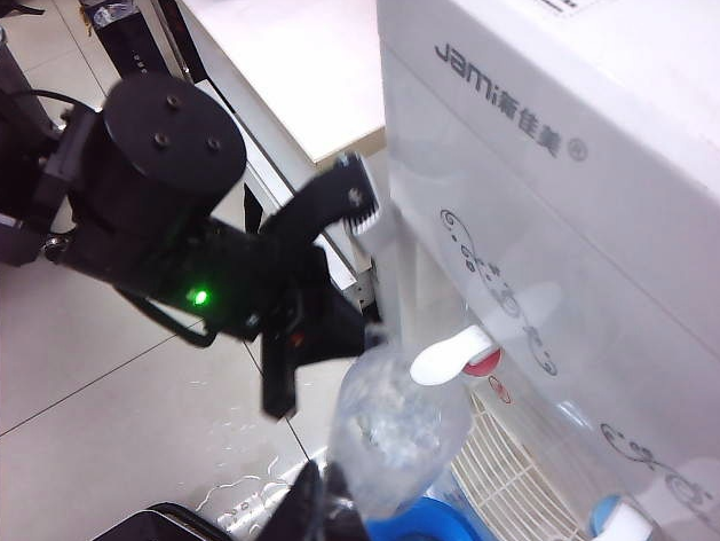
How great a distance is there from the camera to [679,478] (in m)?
0.177

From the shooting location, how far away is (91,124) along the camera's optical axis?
214 mm

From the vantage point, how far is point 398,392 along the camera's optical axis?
27.2 cm

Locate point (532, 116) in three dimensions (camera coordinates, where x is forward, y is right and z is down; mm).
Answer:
(151, 50, -45)

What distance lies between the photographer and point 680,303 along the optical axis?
0.447 feet

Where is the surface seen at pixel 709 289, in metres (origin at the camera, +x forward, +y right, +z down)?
(0.126, 0.085, 0.005)

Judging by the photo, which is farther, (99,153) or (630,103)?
(99,153)

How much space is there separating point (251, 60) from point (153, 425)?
865mm

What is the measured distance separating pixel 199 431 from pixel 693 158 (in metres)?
1.101

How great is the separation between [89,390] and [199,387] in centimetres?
24.8

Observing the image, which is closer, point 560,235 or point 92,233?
point 560,235

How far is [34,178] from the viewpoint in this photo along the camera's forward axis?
24.1 centimetres

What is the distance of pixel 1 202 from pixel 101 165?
0.059m

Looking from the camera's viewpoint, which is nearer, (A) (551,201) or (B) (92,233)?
(A) (551,201)

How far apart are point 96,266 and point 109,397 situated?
1017mm

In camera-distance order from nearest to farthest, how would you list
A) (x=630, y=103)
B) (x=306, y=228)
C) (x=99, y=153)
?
(x=630, y=103)
(x=99, y=153)
(x=306, y=228)

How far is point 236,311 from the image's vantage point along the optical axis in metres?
0.286

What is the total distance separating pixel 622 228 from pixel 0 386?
1387 mm

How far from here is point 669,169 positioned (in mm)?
120

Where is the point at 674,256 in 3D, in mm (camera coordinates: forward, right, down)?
(130, 79, -4)

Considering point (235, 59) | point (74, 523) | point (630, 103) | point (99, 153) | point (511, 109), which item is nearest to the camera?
point (630, 103)

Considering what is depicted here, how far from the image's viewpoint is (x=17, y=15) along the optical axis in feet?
6.586

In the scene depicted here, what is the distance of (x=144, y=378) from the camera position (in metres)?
1.152
